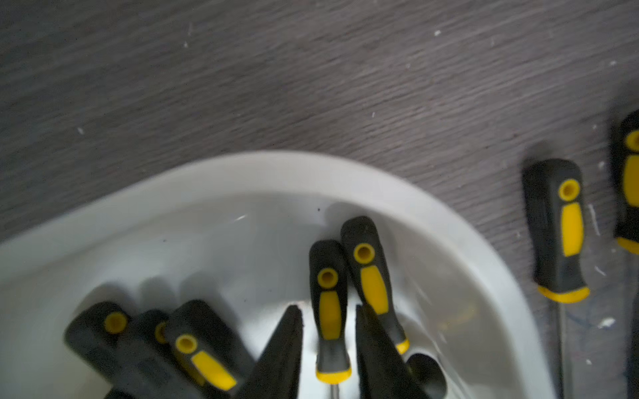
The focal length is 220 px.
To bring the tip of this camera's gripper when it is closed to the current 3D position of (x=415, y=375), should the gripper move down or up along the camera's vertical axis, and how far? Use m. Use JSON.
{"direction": "down", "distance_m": 0.022}

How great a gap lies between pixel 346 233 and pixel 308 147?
0.04 meters

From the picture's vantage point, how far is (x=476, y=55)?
0.09 metres

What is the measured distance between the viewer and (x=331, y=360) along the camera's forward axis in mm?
91

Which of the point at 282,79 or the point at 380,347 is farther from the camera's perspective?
the point at 282,79

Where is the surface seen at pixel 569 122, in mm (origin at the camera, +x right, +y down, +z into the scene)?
(106, -28, 96)

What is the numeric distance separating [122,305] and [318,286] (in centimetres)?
8.5

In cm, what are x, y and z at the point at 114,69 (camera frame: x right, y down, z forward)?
(-8.2, -4.4, 8.6)

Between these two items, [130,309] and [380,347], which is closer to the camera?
[380,347]

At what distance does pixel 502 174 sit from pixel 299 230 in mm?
92

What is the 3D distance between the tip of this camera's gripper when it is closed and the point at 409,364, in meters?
0.04

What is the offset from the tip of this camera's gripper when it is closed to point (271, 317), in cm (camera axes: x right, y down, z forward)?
(-2.4, 0.2, 0.4)

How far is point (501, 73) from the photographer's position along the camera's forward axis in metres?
0.09

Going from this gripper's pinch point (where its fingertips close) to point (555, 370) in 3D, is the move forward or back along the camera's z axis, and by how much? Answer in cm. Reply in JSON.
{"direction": "forward", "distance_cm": 2.4}

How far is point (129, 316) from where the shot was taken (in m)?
0.10

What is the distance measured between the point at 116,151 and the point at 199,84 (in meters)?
0.04

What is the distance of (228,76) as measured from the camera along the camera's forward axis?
0.289 ft

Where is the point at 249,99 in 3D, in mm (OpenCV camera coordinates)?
(-31, -35, 90)

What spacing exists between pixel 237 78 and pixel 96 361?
0.377 ft

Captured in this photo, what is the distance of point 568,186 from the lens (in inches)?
3.46

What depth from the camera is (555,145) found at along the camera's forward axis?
0.10 m

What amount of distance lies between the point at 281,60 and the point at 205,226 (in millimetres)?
70

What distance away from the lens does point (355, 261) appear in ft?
0.29

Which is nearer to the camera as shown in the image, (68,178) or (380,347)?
(380,347)

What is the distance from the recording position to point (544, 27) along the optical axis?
89 millimetres
